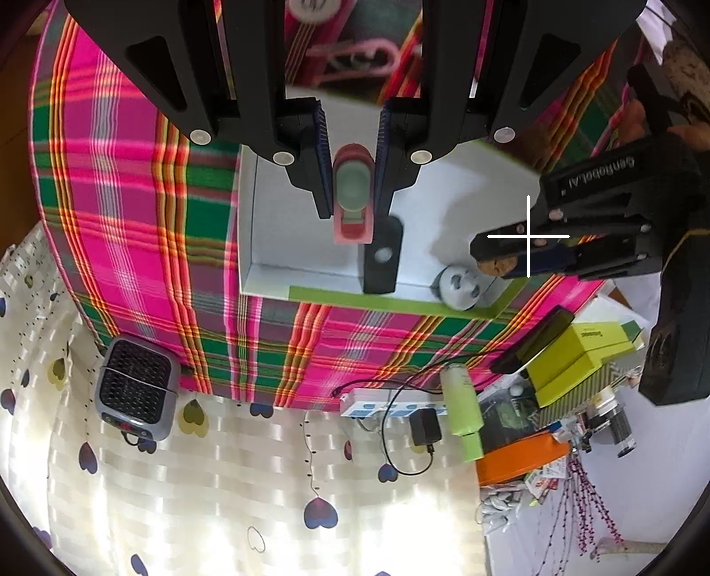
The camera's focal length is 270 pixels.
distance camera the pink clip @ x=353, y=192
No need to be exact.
about 11 cm

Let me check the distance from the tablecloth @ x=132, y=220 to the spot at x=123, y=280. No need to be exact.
about 9 cm

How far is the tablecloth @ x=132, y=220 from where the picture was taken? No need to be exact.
about 17 cm

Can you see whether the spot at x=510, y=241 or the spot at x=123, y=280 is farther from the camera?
the spot at x=123, y=280

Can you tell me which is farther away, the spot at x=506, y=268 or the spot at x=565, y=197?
the spot at x=506, y=268

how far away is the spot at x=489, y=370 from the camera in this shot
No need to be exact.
about 43 cm

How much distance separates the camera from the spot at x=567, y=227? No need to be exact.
about 9 cm

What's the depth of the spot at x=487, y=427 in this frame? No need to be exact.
about 51 cm

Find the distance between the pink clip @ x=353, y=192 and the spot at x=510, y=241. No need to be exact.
about 9 cm

